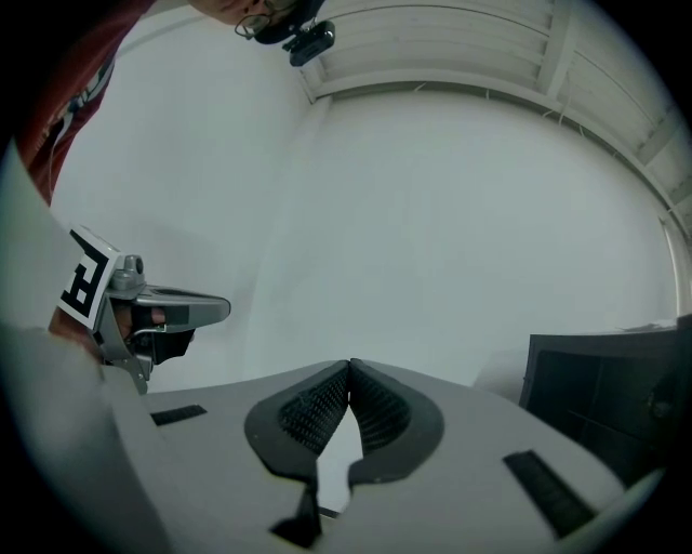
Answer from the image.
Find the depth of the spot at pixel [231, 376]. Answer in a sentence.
The spot at pixel [231, 376] lies at roughly 64.3 cm from the camera.
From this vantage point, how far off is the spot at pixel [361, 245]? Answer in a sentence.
Relative to the camera, the spot at pixel [361, 245] sits at a depth of 69.5 cm.
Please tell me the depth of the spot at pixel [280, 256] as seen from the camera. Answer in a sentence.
From the viewpoint of this photo, the spot at pixel [280, 256] is 77.9 cm away.
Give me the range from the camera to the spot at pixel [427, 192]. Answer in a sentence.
The z-distance from the camera to the spot at pixel [427, 192] is 67.7 cm.
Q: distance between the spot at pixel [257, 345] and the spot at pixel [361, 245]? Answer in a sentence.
The spot at pixel [361, 245] lies at a distance from the spot at pixel [257, 345] of about 68.8 cm.
